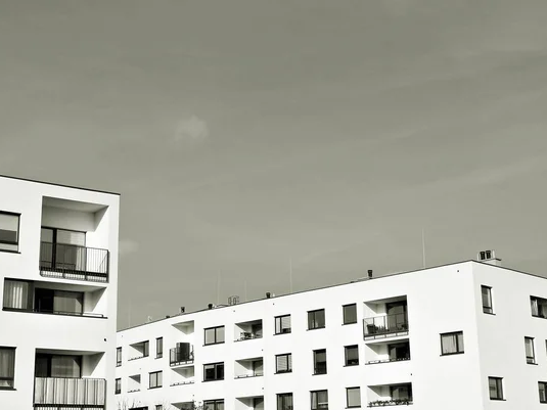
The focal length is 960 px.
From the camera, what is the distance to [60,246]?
4135 centimetres

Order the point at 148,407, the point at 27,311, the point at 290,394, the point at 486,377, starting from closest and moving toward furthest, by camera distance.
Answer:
the point at 27,311, the point at 486,377, the point at 290,394, the point at 148,407

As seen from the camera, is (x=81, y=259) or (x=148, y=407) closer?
(x=81, y=259)

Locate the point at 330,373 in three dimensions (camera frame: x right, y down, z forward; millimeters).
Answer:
(3742, 11028, 62479)

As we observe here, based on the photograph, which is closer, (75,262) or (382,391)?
(75,262)

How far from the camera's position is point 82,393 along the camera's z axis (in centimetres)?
3998

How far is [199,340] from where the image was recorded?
73.6 m

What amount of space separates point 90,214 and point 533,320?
100 feet

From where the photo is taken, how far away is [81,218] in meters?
43.3

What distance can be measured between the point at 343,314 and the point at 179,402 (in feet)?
60.3

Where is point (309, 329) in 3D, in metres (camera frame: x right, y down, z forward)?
(2.42, 8.45, 64.72)

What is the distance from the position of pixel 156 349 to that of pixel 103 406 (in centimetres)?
3775

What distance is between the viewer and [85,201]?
41.9 meters

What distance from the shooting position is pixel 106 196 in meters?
42.9

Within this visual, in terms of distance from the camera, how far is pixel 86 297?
42.5 metres

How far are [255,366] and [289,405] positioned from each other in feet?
18.7

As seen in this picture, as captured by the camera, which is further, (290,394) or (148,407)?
(148,407)

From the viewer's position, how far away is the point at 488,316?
56.5 meters

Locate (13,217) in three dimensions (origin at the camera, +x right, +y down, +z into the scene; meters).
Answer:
(-10.93, 0.52, 40.11)

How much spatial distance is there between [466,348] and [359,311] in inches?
333

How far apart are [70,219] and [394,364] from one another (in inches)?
975

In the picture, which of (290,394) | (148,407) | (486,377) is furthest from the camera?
(148,407)

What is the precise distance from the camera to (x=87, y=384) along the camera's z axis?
4027 cm
